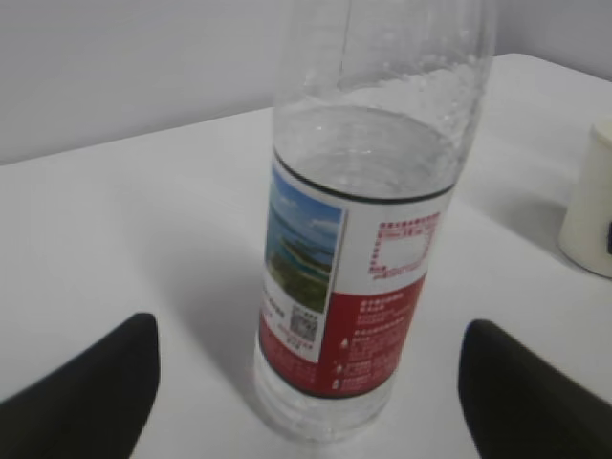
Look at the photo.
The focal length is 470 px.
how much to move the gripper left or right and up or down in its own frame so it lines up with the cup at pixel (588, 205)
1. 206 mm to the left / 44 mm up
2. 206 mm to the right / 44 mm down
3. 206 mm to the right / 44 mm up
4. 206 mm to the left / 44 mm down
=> 2. 206 mm to the right / 44 mm down
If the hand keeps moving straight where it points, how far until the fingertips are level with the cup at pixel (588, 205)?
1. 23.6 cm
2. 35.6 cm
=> 1. 23.6 cm
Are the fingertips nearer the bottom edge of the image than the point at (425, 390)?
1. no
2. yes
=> 1. no
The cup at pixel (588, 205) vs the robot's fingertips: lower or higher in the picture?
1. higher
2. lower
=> 1. higher
